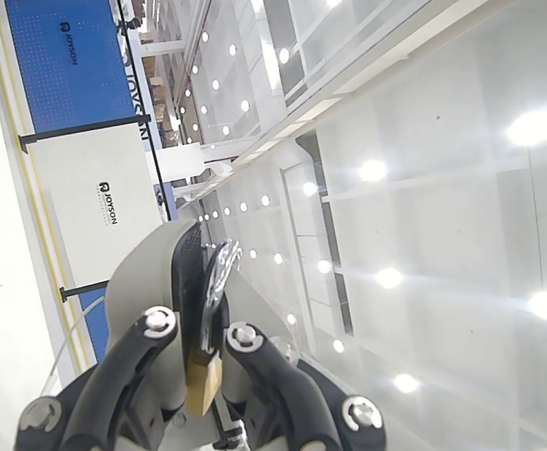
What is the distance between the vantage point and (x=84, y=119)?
2.770 metres

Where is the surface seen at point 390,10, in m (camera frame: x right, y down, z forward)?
(2.306, -4.280, 7.165)

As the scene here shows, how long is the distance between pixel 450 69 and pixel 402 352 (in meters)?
6.714

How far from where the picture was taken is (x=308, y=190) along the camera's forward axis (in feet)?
33.781

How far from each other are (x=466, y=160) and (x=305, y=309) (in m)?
6.370

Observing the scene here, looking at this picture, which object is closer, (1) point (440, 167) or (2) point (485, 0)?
(2) point (485, 0)

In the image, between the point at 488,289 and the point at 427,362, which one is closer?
the point at 488,289

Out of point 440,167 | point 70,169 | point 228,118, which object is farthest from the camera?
point 228,118

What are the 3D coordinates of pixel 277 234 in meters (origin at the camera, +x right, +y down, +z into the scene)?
(0.139, 0.297, 11.443)

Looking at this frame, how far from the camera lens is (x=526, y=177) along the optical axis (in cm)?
646.0

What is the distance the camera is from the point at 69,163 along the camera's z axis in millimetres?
2739

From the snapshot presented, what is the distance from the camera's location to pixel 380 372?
9725 mm

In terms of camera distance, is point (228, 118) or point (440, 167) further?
point (228, 118)

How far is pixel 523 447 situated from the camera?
7152 mm

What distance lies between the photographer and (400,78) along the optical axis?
7848mm

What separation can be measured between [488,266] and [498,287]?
44.8 cm

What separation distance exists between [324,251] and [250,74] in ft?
19.055

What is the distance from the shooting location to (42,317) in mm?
535

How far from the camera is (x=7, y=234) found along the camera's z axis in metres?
0.451

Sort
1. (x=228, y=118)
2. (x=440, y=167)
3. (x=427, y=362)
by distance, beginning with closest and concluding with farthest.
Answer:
1. (x=440, y=167)
2. (x=427, y=362)
3. (x=228, y=118)

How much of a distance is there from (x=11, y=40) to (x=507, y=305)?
29.134ft

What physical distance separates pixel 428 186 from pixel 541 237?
225.1 centimetres

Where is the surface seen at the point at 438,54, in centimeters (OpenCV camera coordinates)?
(320.1, -334.1, 713.7)
